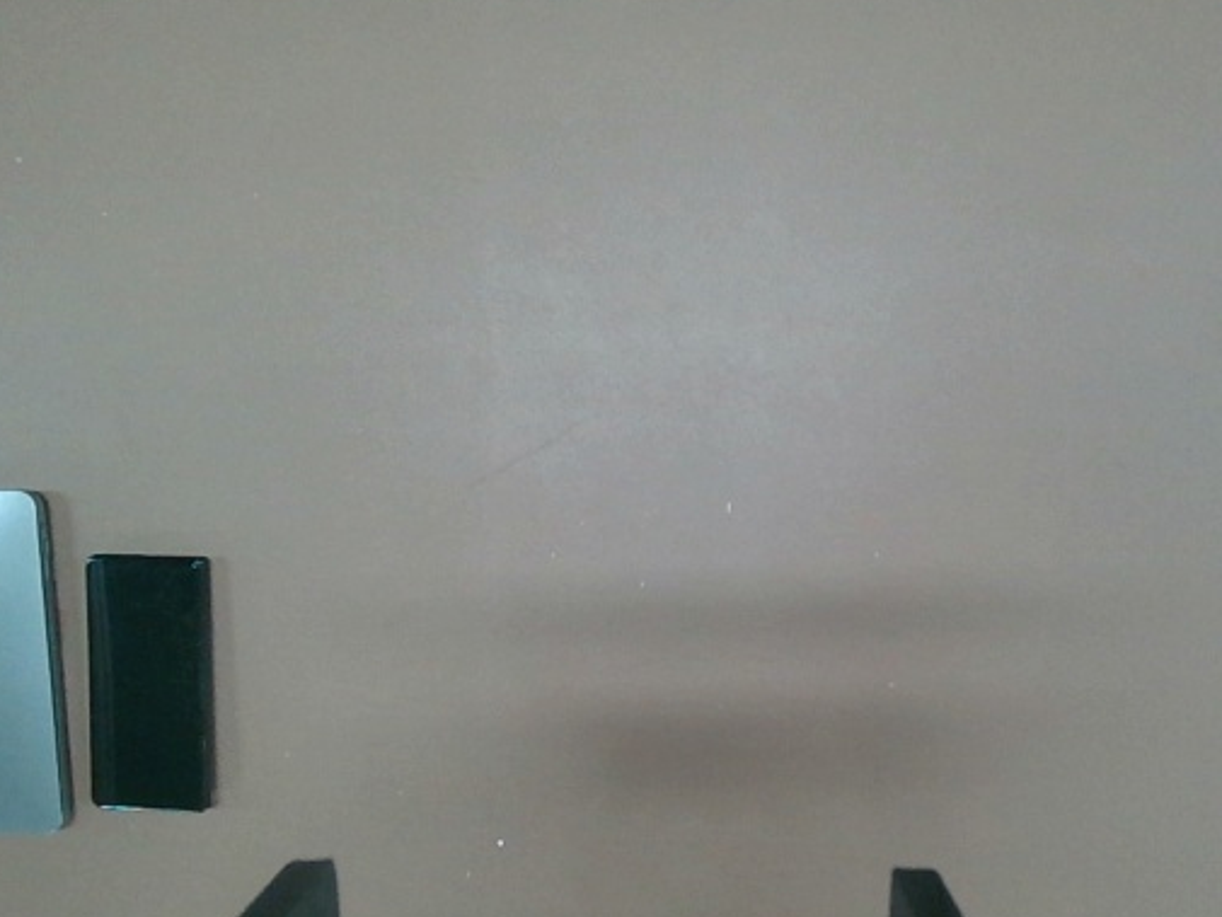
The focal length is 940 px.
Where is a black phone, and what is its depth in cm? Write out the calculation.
Location: (151, 683)
Opposite edges: (149, 554), (154, 808)
Apparent size = sqrt((154 - 149)^2 + (808 - 554)^2) = 254 px
Physical size: about 15.8 cm
Distance from the camera = focal length * physical size / apparent size = 940 * 15.8 / 254 = 58.5 cm
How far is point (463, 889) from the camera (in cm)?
58.1
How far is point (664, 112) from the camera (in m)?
0.533
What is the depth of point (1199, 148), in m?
0.528
